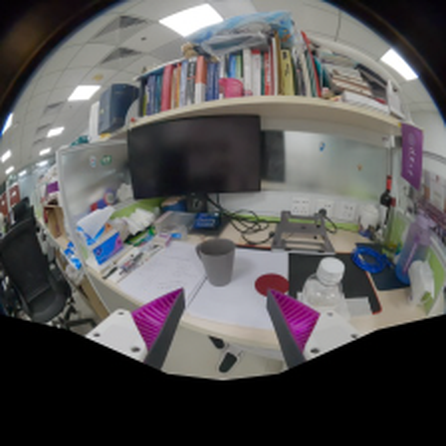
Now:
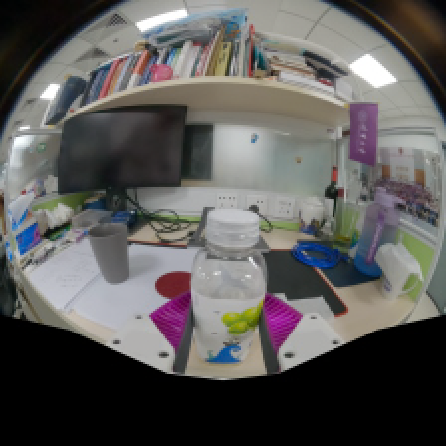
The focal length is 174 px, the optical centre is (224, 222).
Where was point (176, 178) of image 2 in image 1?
[256, 184]
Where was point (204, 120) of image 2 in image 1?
[275, 128]
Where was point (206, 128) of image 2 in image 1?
[277, 134]
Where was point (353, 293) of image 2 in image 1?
[388, 297]
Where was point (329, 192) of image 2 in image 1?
[384, 199]
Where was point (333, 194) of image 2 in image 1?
[387, 201]
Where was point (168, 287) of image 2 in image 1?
[265, 287]
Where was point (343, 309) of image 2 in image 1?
[378, 309]
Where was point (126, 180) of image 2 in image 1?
[209, 186]
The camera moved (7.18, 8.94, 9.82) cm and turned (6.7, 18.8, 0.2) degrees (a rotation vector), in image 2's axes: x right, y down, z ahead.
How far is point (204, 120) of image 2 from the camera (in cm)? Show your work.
Match in image 1: (275, 128)
Lens distortion: too large to triangulate
Depth by eye ≈ 60.5 cm
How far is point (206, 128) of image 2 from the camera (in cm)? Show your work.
Match in image 1: (277, 134)
Lens distortion: too large to triangulate
Depth by eye ≈ 61.5 cm
